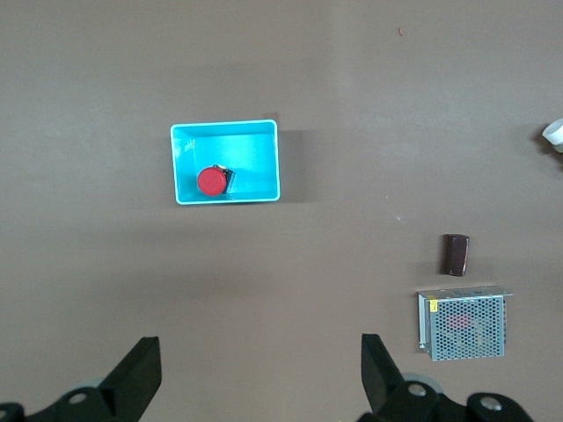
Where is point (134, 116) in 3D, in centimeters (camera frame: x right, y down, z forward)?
(-23.5, -15.4, 53.1)

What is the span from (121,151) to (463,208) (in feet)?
1.791

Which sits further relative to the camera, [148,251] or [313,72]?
[148,251]

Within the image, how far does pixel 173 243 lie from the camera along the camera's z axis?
0.555 metres

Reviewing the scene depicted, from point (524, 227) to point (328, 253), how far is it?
310 mm

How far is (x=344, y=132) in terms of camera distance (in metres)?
0.523

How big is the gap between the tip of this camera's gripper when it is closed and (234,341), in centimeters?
44.3

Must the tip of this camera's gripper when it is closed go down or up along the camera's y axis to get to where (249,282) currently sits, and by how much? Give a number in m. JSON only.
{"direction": "down", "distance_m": 0.049}

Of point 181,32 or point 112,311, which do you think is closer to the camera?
point 181,32

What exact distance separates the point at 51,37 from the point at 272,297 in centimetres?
53.3

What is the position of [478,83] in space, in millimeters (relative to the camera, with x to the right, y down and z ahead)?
(291, -196, 506)

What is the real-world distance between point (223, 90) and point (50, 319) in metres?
0.487

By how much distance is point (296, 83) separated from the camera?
1.693 ft

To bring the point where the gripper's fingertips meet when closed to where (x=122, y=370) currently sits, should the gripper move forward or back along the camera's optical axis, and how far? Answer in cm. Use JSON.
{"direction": "back", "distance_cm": 4.4}

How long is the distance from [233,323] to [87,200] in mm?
312

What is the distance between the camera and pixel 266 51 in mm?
512

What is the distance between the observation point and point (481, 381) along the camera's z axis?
0.567 metres

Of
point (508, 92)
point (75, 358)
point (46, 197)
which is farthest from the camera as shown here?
point (75, 358)

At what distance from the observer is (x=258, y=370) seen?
0.579 meters

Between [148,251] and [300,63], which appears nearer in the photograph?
[300,63]

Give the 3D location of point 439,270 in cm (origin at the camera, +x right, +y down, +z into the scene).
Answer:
(24.9, 8.9, 54.4)

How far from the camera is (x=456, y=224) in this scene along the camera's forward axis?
0.534 meters

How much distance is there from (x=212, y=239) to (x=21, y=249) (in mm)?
326

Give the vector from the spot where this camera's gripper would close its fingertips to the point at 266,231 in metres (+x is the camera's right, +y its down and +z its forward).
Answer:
(-0.017, -0.035, 0.383)

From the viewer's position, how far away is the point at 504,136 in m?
0.514

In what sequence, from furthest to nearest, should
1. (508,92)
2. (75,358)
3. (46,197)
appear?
(75,358)
(46,197)
(508,92)

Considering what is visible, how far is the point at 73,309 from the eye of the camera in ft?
1.895
